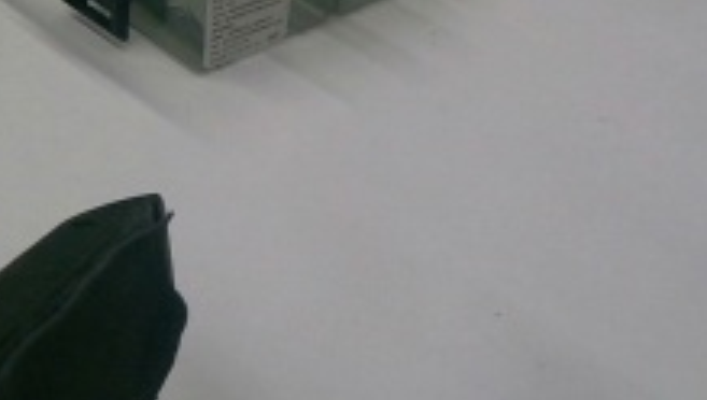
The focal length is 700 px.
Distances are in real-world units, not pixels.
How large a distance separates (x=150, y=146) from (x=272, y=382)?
0.078 meters

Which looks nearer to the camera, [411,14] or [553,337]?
[553,337]

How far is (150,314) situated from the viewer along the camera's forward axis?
0.085 m

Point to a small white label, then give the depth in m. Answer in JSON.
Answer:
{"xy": [250, 17], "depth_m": 0.218}

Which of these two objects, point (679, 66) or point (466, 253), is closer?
point (466, 253)

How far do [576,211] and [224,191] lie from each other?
101mm

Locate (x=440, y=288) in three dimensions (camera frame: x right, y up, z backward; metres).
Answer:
(0.022, -0.022, -0.174)

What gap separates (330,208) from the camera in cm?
18.7

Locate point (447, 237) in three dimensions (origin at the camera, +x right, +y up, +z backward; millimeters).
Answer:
(26, -10, -187)

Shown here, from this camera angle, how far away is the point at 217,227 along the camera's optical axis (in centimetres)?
17.6

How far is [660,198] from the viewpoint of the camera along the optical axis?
0.707 ft

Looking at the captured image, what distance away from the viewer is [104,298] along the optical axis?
76 millimetres

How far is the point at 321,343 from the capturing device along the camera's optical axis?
0.514 ft

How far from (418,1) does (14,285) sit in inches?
9.23

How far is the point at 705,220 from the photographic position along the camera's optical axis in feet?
0.695

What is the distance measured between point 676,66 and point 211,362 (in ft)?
0.763

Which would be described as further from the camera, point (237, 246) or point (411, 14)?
point (411, 14)

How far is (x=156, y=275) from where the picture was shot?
0.287ft
